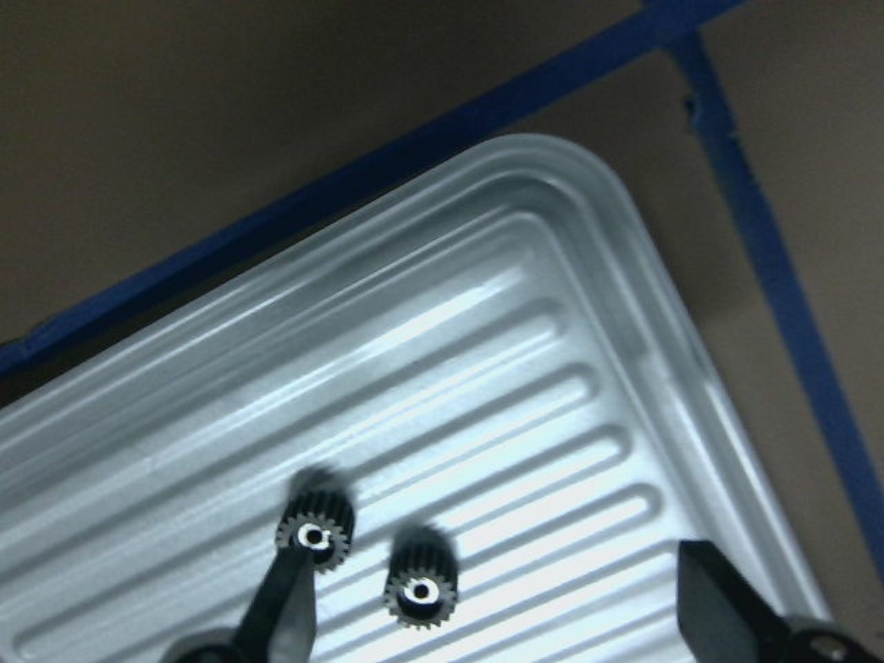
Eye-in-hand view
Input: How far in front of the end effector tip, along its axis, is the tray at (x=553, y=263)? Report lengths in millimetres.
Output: Around 19 millimetres.
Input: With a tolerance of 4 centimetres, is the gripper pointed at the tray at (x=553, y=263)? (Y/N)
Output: N.
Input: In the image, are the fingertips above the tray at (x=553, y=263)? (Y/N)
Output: N.
